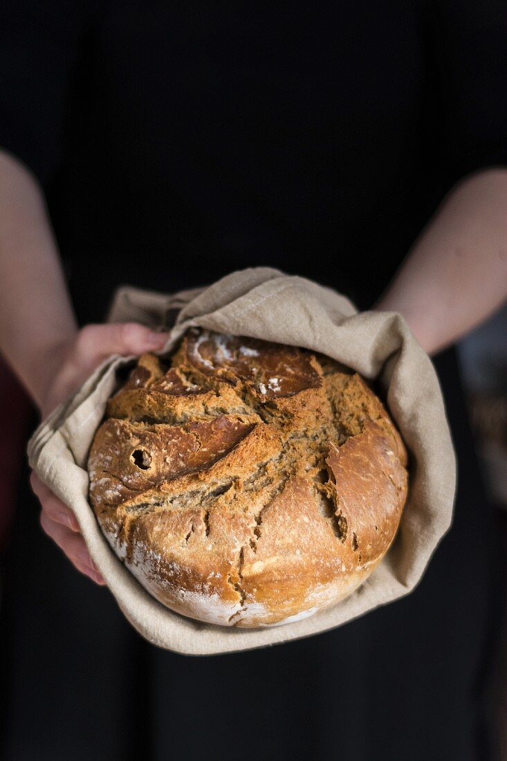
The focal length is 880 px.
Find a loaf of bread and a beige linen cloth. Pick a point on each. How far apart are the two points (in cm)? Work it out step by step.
Loaf of bread: pixel (246, 479), depth: about 52.7 cm
Beige linen cloth: pixel (281, 325), depth: about 55.5 cm
Offset in the image plane: about 9.7 cm
Depth offset = 55.5 - 52.7 = 2.8 cm
Straight-line distance = sqrt(offset in the image plane^2 + depth offset^2) = sqrt(9.7^2 + 2.8^2) = 10.1 cm
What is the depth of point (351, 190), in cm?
76.3
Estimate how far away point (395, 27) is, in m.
0.706
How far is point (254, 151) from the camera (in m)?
0.743
